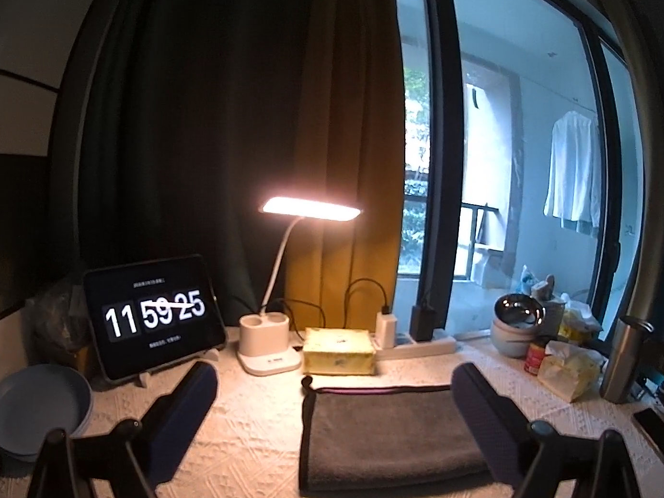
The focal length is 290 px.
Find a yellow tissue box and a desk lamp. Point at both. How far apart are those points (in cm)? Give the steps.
Yellow tissue box: pixel (329, 351), depth ≈ 47.7 cm
Desk lamp: pixel (266, 353), depth ≈ 51.0 cm
Difference across the image ≈ 11.6 cm
Depth difference = 51.0 − 47.7 = 3.3 cm
Distance = √(difference across the image² + depth difference²) = √(11.6² + 3.3²) = 12.1 cm
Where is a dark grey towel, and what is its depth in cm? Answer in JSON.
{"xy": [406, 438], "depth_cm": 32.9}
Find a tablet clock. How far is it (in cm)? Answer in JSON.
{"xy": [154, 314], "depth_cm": 43.4}
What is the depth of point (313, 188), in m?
0.513
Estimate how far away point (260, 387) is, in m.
0.432
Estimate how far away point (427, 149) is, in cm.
73.5
